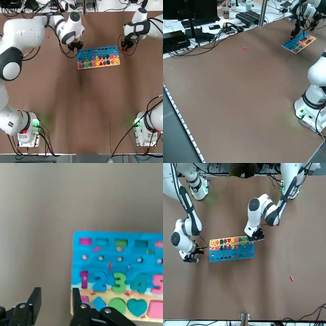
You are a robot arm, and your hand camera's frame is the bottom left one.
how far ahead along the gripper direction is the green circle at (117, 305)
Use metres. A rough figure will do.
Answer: Approximately 0.12 m
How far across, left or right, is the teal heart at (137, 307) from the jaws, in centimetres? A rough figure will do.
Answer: 15 cm right
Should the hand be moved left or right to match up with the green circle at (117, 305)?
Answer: Right
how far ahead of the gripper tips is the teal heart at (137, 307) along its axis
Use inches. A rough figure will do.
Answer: Approximately 4 in
